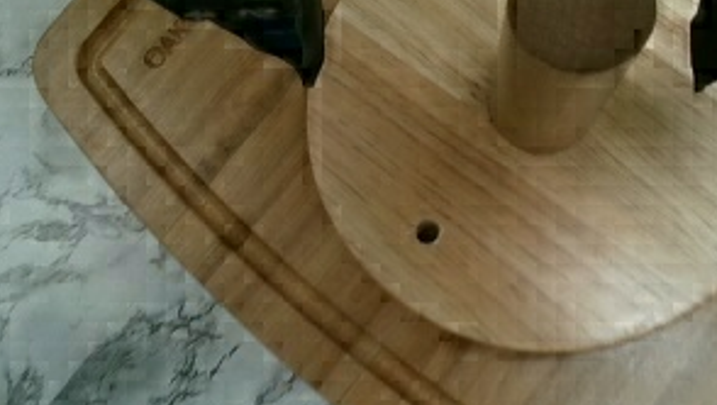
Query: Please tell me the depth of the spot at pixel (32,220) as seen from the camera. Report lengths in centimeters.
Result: The depth is 28.6 cm.
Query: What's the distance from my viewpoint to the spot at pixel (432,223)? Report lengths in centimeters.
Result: The camera is 22.1 cm from the spot at pixel (432,223).
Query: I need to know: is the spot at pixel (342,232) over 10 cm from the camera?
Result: yes
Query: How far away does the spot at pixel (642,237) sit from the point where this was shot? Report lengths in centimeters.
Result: Roughly 21.4 cm.
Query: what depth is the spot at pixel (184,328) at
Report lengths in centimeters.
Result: Its depth is about 26.8 cm.
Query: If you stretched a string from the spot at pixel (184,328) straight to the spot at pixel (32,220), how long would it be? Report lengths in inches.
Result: They're about 2.9 in apart.
